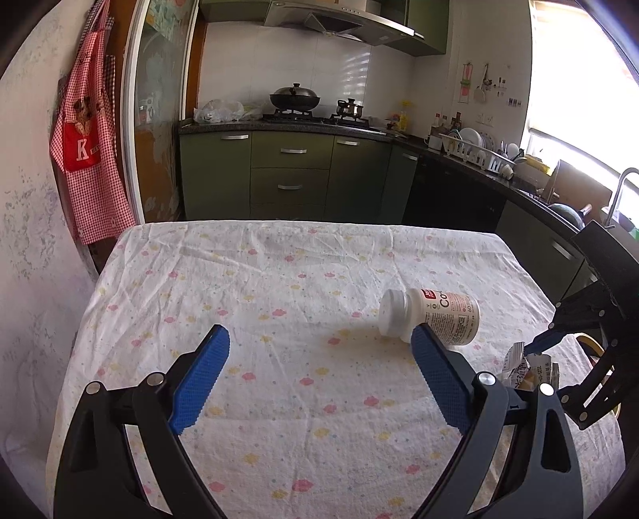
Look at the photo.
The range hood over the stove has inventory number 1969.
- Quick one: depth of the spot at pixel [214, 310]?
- 19.8 cm
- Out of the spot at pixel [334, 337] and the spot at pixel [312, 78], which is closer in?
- The spot at pixel [334, 337]
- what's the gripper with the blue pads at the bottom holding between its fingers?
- nothing, it's open and empty
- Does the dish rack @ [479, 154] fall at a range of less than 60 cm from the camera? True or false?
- False
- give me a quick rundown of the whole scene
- It's a kitchen with green cabinets along the back and right, a stove with a pot on it, and a window on the right. In front is a table with a white patterned cloth, holding a white bottle on its side and a crumpled wrapper-like item. Black gripper fingers with blue pads reach in from the bottom, and a red checked apron hangs on the left.
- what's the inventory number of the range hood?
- The range hood's inventory number is 1969.
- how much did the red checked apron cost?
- can't tell from the photo
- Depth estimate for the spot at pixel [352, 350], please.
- 18.4 cm
